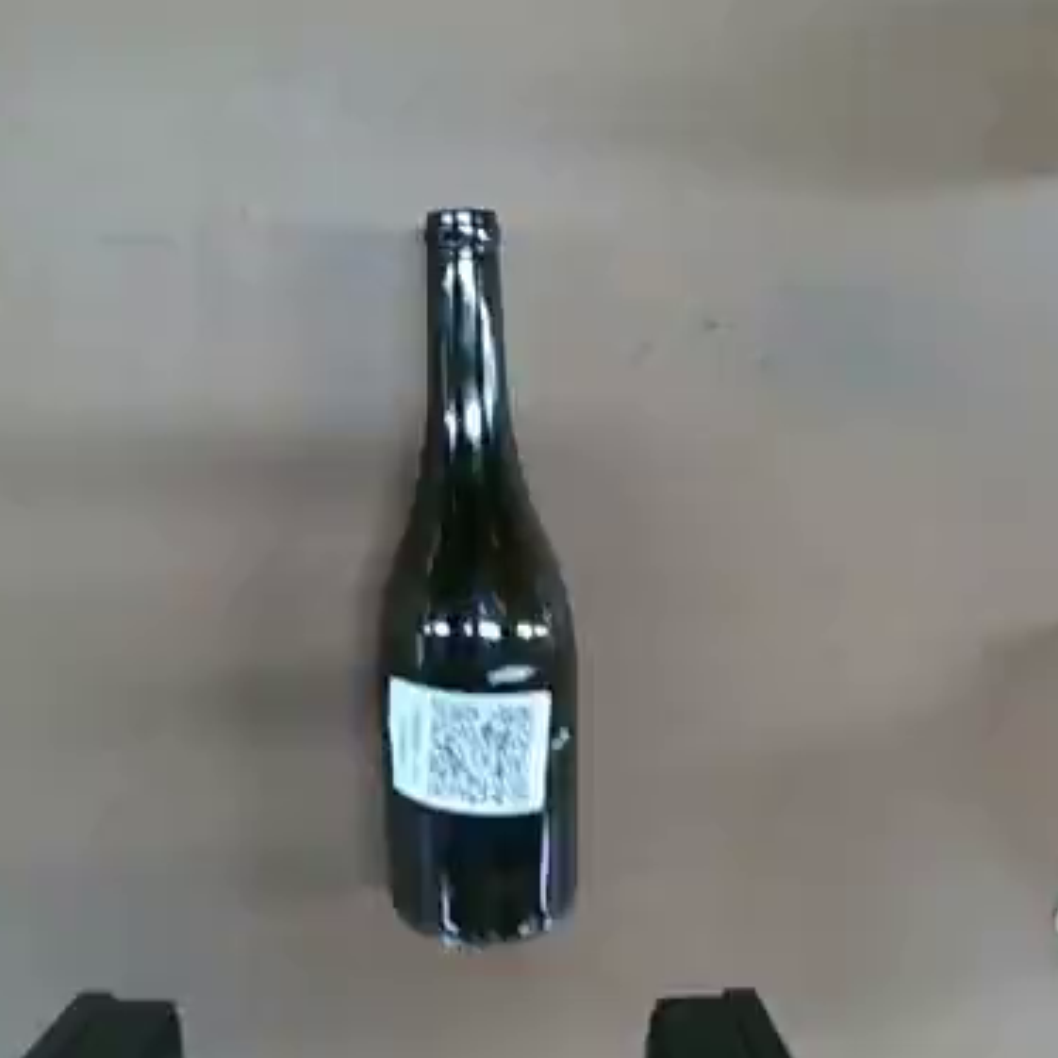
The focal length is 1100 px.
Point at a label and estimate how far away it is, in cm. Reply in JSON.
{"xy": [476, 748], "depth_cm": 43.3}
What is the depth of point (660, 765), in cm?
55.0
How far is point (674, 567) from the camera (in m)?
0.52
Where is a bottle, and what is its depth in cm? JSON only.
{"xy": [482, 663], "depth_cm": 42.9}
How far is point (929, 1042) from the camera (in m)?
0.65
